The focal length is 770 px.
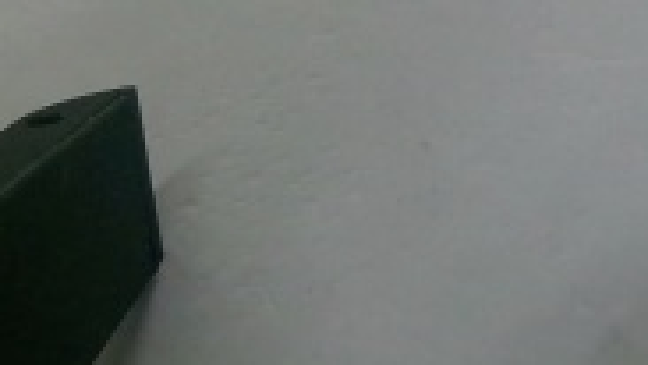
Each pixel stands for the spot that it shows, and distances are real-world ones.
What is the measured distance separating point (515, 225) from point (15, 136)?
0.188 feet

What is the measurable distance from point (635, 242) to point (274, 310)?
0.152 feet

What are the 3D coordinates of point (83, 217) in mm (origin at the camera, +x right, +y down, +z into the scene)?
(-23, 3, 80)

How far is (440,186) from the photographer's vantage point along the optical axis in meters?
0.101

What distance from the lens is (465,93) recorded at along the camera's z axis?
0.105m

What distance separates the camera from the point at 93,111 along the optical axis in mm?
84

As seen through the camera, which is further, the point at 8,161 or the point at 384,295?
the point at 384,295

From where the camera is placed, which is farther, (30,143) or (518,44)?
(518,44)

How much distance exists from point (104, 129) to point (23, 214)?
1.4cm

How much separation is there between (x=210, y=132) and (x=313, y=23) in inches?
0.85

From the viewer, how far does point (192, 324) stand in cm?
9.9

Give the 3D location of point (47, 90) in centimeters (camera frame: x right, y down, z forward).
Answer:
(-3.7, -1.3, 11.5)

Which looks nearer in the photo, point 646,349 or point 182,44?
point 646,349

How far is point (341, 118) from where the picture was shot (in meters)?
0.106

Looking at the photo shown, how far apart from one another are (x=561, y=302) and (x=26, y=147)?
0.061 metres

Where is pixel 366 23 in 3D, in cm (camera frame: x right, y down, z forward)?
(0.6, -2.3, 11.1)

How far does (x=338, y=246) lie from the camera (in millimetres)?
100

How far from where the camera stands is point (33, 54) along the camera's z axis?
4.62 inches

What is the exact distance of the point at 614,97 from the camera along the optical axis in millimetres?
101

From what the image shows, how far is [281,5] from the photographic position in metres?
0.114
